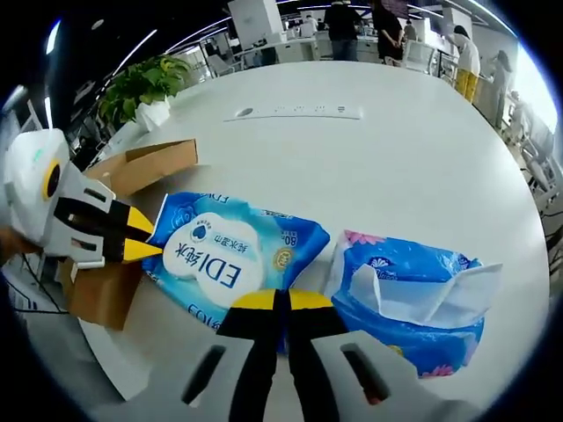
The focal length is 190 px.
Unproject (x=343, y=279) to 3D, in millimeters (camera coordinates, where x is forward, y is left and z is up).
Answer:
(98, -36, -42)

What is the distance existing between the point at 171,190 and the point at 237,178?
0.416ft

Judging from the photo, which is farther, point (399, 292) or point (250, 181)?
point (250, 181)

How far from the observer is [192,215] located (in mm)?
175

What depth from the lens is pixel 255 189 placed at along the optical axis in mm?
227

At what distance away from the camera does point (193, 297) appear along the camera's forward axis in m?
0.129

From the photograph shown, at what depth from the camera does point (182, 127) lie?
44.0 centimetres

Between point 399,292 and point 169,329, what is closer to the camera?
point 399,292

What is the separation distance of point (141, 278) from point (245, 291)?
17.7cm

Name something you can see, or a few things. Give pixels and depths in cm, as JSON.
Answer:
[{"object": "open cardboard shoe box", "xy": [141, 167], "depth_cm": 17.0}, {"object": "potted plant", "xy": [145, 88], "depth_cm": 39.2}, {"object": "white power strip", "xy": [295, 112], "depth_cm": 33.1}]

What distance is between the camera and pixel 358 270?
0.298 ft

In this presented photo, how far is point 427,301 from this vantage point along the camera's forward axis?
0.065 meters

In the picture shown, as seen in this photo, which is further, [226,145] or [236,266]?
[226,145]

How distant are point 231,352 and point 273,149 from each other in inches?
10.26

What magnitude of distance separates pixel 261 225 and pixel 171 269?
9.7cm

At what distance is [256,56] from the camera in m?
3.267

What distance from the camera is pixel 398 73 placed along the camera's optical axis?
1.495 ft

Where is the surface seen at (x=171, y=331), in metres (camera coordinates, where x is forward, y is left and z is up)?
(0.137, 0.116, -0.132)
